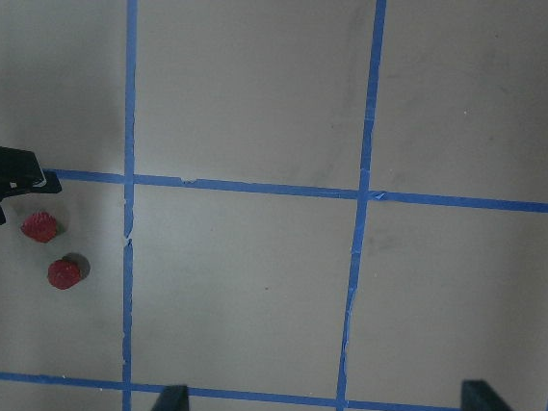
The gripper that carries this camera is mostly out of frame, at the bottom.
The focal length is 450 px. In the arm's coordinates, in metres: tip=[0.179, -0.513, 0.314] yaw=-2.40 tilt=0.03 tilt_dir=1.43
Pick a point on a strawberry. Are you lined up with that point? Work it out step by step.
Strawberry: at (39, 226)
Going straight down, the gripper lands at: (308, 250)
Error right in the picture ≈ -0.270 m
Error up in the picture ≈ 0.034 m
Picture right, in the arm's axes = (cos(yaw), sin(yaw)) = (cos(-2.40), sin(-2.40)) = (-0.737, -0.675)
Picture up, in the arm's axes = (-sin(yaw), cos(yaw)) = (0.675, -0.737)
Move = error right * picture right + error up * picture up = -0.270 * (-0.737, -0.675) + 0.034 * (0.675, -0.737) = (0.222, 0.157) m
Target = tip + move = (0.179, -0.513) + (0.222, 0.157) = (0.401, -0.356) m
Length of the move = sqrt(0.222^2 + 0.157^2) = 0.272 m
Lined up (within 0.02 m)? 0.272 >= 0.02, so no
